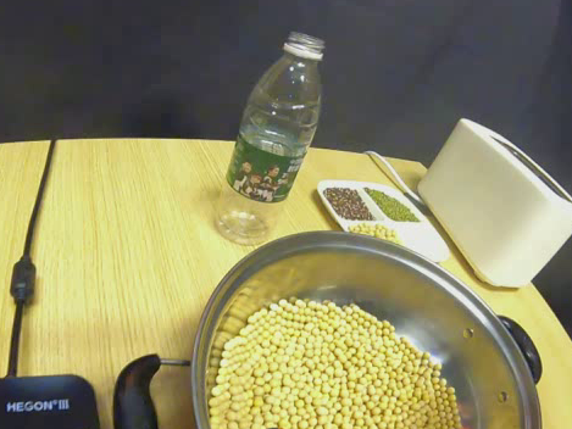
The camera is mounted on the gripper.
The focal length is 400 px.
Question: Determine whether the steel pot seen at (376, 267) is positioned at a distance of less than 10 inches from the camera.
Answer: no

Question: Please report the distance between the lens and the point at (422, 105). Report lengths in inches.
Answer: 26.4 inches, roughly.

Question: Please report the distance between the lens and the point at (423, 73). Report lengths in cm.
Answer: Close to 60.9 centimetres.

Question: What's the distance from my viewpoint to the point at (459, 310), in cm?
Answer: Its depth is about 28.6 centimetres.

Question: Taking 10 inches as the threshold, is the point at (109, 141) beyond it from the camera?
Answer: yes

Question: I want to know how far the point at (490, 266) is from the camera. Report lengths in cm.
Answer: About 41.1 centimetres from the camera.

